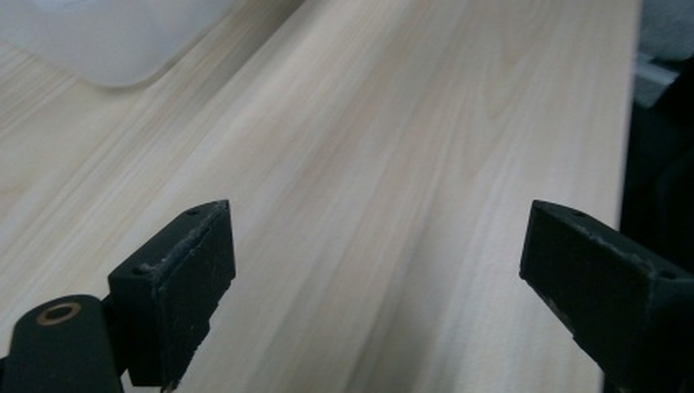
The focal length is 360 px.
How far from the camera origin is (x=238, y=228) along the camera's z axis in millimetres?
148

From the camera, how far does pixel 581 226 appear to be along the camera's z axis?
0.077 m

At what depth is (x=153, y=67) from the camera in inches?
6.71

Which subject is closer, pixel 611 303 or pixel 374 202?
pixel 611 303

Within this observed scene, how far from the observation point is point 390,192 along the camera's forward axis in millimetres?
161

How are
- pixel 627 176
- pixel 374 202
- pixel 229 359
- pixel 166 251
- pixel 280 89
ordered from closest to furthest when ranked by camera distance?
1. pixel 166 251
2. pixel 229 359
3. pixel 374 202
4. pixel 280 89
5. pixel 627 176

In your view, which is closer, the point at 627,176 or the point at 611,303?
the point at 611,303

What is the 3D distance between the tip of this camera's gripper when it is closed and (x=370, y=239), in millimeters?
38

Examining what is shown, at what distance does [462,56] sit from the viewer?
0.205 m

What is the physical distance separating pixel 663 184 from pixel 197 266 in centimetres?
30.6

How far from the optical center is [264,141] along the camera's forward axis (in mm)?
168

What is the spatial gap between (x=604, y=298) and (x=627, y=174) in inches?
9.86

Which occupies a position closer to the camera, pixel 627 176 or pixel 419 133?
pixel 419 133

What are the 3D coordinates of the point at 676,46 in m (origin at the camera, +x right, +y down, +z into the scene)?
(1.114, -0.508, 1.196)

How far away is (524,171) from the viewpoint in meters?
0.173

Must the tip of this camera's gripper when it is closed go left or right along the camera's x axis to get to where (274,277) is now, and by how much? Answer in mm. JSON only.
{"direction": "left", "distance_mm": 38}

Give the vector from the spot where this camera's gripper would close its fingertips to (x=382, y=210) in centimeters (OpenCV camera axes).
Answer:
(0.6, -0.1, 4.4)

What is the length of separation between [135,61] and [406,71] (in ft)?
0.441

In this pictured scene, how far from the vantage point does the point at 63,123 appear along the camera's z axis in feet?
0.536

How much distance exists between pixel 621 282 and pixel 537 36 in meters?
0.203

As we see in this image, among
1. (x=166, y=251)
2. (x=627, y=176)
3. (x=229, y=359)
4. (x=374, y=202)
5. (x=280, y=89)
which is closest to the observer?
(x=166, y=251)

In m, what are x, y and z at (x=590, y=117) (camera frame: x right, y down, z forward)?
(0.133, -0.044, 0.192)

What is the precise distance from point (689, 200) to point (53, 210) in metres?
0.353

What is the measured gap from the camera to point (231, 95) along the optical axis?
17.9 centimetres

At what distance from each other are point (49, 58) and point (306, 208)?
13.5cm

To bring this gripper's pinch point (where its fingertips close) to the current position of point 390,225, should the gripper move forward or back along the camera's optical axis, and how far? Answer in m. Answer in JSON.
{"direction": "forward", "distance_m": 0.041}

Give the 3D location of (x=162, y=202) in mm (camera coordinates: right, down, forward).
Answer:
(-78, 2, 150)
